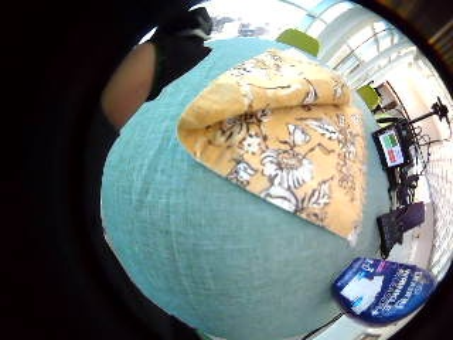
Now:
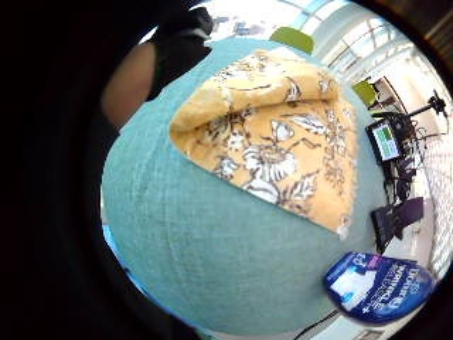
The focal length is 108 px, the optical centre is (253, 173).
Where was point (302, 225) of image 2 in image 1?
[317, 234]
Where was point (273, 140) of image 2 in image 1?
[291, 145]
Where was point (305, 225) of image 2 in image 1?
[319, 234]
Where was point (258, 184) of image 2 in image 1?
[276, 192]
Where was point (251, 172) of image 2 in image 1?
[269, 178]
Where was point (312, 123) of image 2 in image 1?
[326, 129]
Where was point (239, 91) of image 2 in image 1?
[260, 88]
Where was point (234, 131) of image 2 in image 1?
[250, 132]
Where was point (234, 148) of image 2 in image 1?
[250, 151]
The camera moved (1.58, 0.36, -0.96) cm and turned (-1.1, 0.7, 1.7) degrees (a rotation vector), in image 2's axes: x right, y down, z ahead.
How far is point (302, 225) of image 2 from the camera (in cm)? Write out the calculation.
Match in image 1: (317, 234)
Lens distortion: too large to triangulate
Depth by eye ~ 11.3 cm
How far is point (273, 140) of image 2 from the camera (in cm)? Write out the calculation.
Match in image 1: (291, 145)
Lens distortion: small
Without the rotation = (291, 145) rotated by (1.1, -0.7, -1.7) degrees = (289, 142)
Parallax in x = 289 - 273 = 16 px
Pixels from centre = 289 - 253 = 36 px
Depth = (focal length * move right - pixels from centre * move ahead) / parallax = (108 * 1.58 - 36 * (-0.96)) / 16 = (170.64 - (-34.56)) / 16 = 205.2 / 16 = 12.8 cm
